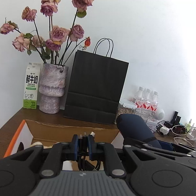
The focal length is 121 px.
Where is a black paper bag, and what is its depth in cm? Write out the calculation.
Position in the image: (95, 90)
Opposite edges: (69, 83), (121, 94)
Size in pixels = sqrt((121 - 69)^2 + (94 - 83)^2) = 53 px
Real size: about 25.2 cm
Distance = focal length * real size / size in pixels = 121 * 25.2 / 53 = 57.5 cm
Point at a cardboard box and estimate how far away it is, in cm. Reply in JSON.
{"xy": [68, 129], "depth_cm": 37.8}
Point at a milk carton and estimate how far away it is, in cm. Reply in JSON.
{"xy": [32, 88], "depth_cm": 55.4}
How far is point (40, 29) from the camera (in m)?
0.529
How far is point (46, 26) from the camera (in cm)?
52.6
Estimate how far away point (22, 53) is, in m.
0.575
